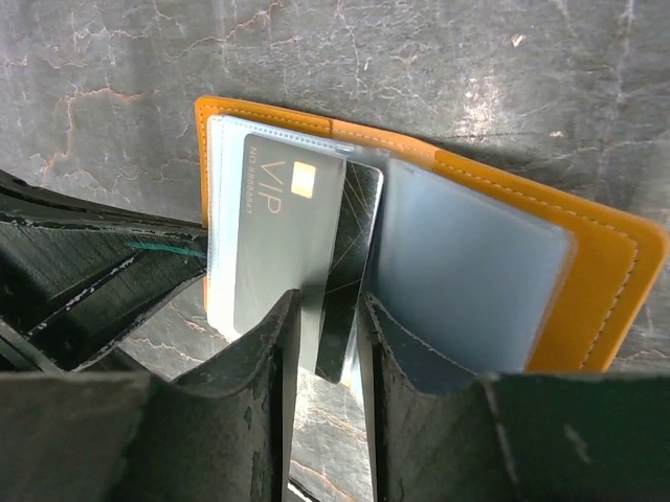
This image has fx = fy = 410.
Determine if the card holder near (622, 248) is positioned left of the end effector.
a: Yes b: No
b

